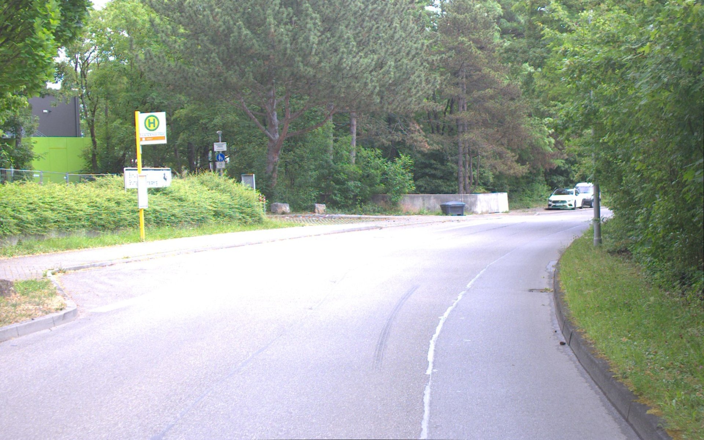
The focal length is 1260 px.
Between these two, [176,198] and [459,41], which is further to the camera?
[459,41]

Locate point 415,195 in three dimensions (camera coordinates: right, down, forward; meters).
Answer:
(3.31, -0.96, 62.68)

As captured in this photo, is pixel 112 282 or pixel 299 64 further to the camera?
pixel 299 64

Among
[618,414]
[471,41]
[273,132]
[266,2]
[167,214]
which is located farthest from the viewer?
[471,41]

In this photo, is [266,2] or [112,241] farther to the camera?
[266,2]

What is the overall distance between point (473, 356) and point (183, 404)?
3.69 metres

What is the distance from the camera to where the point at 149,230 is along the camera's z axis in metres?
34.3

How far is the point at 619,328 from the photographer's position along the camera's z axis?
11873 millimetres

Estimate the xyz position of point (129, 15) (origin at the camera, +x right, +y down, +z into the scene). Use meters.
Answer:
(-12.49, -11.28, 71.37)

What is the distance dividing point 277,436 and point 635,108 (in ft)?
38.5

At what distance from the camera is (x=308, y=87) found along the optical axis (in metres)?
62.0

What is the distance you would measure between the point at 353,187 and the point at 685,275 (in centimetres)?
4473

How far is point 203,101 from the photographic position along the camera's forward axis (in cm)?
5655

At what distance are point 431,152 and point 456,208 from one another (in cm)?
594

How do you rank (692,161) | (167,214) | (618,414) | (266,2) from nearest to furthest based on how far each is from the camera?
(618,414), (692,161), (167,214), (266,2)

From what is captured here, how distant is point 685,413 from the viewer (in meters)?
7.72

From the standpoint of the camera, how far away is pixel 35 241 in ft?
93.0

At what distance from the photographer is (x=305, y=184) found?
65.7m

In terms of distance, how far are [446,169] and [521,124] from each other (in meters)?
6.72

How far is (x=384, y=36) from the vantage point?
5801 centimetres

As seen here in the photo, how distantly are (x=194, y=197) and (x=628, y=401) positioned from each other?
102 ft

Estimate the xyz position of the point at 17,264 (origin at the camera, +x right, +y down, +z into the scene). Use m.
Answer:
(-6.12, 0.90, 23.16)

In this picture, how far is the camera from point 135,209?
34730 millimetres
